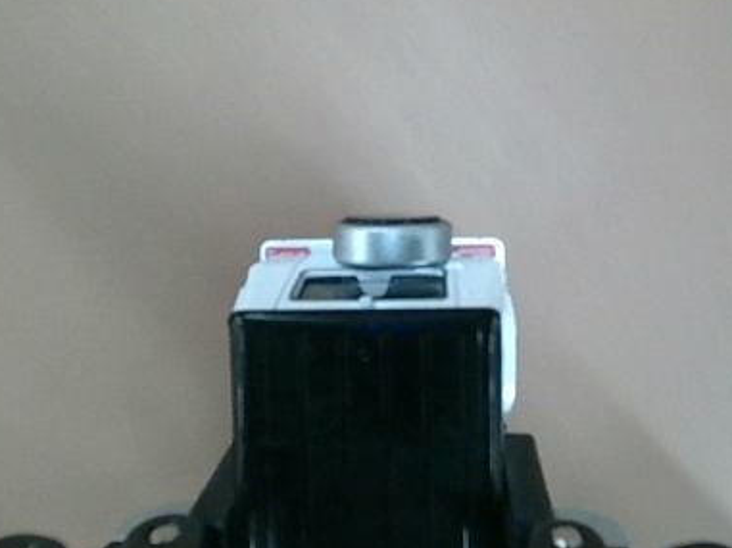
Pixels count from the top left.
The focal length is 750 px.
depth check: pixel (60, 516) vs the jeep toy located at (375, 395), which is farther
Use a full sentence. Looking at pixel (60, 516) and the jeep toy located at (375, 395), the one further back is pixel (60, 516).
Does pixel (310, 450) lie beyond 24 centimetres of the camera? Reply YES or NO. NO
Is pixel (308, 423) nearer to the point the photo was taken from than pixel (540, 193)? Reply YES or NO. YES
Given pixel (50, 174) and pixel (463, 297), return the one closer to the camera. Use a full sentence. In the depth comparison of pixel (50, 174) and pixel (463, 297), the closer one is pixel (463, 297).
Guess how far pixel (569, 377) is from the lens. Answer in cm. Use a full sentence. Pixel (569, 377) has a depth from the camera of 31.1 centimetres.
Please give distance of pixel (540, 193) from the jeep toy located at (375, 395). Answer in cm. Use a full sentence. The distance of pixel (540, 193) from the jeep toy located at (375, 395) is about 20.2 centimetres.
